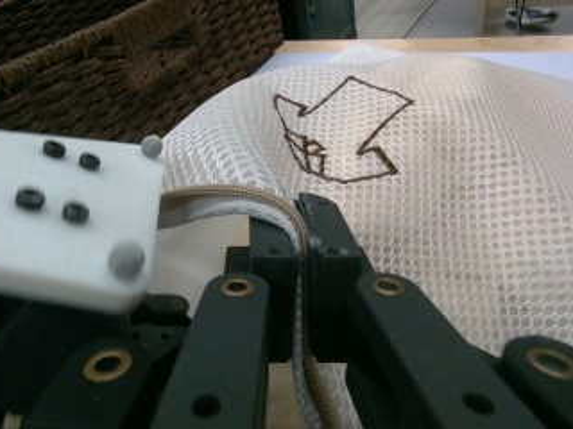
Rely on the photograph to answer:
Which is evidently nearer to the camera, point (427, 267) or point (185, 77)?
point (427, 267)

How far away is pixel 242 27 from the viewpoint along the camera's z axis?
387 millimetres

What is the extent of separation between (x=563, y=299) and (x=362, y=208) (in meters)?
0.08

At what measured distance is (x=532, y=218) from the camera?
0.16 metres

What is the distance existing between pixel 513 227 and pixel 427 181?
3.8cm

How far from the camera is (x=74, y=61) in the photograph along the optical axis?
24.6 centimetres

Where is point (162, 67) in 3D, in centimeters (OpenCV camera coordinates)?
(-10.2, -12.1, 31.3)

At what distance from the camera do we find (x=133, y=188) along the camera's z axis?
84mm

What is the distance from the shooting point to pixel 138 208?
0.08m

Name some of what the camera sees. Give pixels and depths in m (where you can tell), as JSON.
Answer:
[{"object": "mesh bag", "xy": [470, 179]}, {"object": "brown wicker basket", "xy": [70, 54], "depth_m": 0.242}]

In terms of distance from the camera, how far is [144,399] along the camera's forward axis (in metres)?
0.05

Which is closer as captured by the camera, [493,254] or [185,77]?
[493,254]

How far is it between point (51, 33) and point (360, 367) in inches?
21.33

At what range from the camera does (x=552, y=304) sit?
0.14 meters

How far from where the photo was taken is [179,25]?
315 mm

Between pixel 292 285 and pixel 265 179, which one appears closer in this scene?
pixel 292 285

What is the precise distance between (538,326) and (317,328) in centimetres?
9.7

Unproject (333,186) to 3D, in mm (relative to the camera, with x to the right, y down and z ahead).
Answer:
(20, -12, 168)
